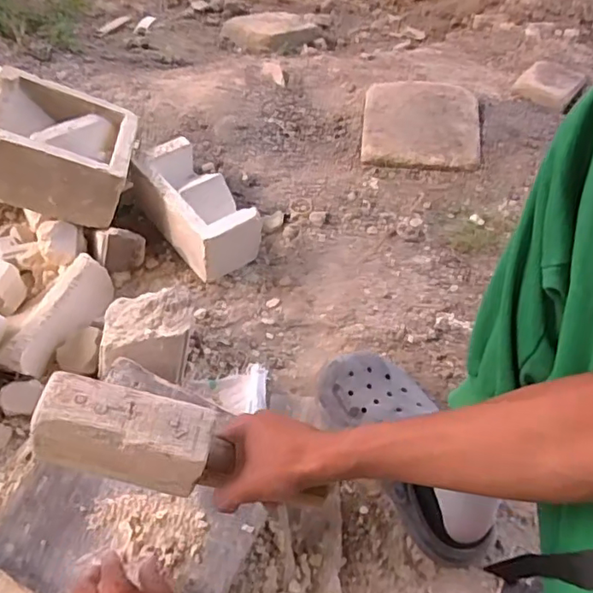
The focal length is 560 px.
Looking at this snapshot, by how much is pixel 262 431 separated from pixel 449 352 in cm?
37.2

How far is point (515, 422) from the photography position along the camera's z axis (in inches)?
14.99

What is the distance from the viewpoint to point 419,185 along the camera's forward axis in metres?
0.94

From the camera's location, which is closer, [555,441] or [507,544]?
[555,441]

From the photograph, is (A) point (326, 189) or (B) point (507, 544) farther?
(A) point (326, 189)

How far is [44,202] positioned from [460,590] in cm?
70.7

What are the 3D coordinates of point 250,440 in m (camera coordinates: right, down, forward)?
(-0.039, 0.122, 0.478)

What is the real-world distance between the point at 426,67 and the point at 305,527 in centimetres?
94.1

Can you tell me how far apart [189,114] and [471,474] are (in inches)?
32.22

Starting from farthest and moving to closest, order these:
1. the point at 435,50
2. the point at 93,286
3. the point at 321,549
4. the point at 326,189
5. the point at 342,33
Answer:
the point at 342,33 → the point at 435,50 → the point at 326,189 → the point at 93,286 → the point at 321,549

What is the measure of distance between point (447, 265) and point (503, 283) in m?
0.40

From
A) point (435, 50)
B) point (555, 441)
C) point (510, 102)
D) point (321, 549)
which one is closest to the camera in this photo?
point (555, 441)

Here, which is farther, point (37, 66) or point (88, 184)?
point (37, 66)

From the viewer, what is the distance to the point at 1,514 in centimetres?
57.1

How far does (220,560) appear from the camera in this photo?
1.832 feet

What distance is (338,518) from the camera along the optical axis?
2.047 feet

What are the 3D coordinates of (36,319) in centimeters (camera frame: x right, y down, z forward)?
(-31.6, 2.7, 68.4)

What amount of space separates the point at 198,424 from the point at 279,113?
767 mm

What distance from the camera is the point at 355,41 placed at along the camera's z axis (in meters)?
1.52

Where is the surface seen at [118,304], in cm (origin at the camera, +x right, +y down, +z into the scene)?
(-22.4, 1.0, 70.7)

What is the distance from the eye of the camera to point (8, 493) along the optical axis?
0.60 m

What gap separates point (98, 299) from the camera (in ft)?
2.49

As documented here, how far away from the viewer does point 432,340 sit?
0.78 m
